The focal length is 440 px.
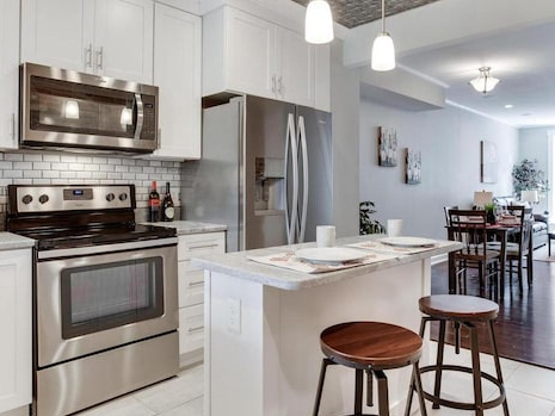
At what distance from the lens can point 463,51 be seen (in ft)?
14.5

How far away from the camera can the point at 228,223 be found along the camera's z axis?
3105mm

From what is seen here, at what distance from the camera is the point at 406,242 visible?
2072 millimetres

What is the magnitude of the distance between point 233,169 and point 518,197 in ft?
29.2

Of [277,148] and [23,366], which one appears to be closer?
[23,366]

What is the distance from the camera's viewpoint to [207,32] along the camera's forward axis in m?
3.24

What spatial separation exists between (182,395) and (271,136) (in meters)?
1.77

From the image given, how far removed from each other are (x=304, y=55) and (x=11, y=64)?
2.07m

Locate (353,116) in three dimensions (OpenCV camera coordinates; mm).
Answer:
(729, -873, 4059)

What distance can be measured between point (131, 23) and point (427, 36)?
7.13ft

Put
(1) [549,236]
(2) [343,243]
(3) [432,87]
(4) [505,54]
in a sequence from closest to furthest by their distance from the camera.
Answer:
(2) [343,243] → (4) [505,54] → (3) [432,87] → (1) [549,236]

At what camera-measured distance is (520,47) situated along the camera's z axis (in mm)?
4216

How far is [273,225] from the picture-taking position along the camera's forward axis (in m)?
3.19

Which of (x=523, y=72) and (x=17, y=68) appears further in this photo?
(x=523, y=72)

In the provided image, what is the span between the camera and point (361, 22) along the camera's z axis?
370 cm

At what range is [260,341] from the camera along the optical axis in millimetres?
1571

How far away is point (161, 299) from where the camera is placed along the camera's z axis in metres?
2.78

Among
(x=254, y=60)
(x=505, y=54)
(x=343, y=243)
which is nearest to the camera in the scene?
(x=343, y=243)

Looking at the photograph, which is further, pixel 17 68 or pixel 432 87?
pixel 432 87

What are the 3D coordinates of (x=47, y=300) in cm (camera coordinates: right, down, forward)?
(-114, 46, 232)

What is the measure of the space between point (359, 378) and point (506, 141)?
9292 millimetres

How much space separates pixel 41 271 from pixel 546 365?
3126 mm

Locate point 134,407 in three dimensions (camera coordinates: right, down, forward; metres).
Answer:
(-0.77, 1.09, 2.51)
